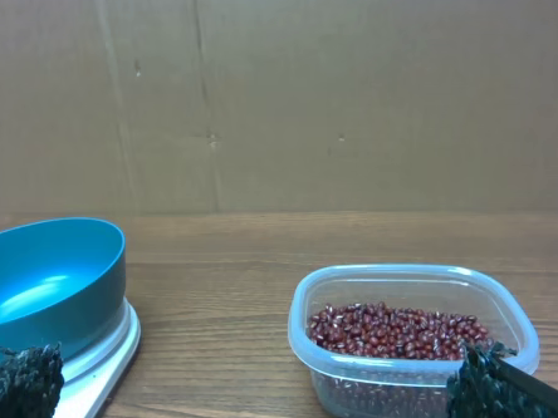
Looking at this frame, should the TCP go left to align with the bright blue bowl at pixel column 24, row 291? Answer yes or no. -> yes
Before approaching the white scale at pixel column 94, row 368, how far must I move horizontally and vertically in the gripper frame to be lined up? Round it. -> 14 cm to the left, 17 cm down
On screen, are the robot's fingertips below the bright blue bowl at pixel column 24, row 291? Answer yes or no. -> yes
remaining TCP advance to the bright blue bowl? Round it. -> approx. 26 cm
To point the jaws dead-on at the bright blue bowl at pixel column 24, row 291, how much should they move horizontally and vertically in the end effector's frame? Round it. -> 24 cm to the left, 16 cm down
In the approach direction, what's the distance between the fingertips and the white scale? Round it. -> approx. 18 cm
